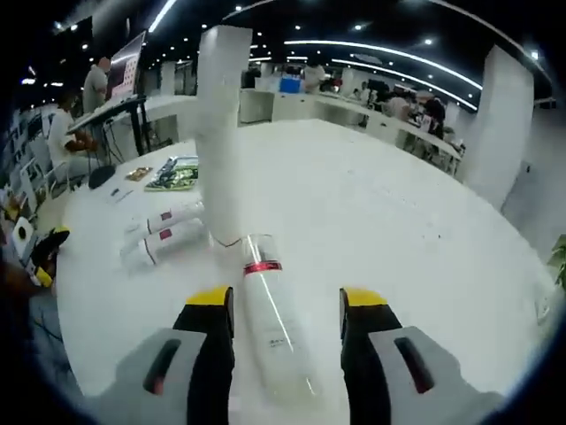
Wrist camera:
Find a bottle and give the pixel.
<272, 323>
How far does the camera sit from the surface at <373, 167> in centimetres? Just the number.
48.7
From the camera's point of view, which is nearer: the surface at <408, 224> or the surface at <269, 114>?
surface at <408, 224>
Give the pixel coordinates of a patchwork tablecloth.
No patchwork tablecloth visible.
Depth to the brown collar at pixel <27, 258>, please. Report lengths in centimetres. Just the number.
Brown collar not visible.
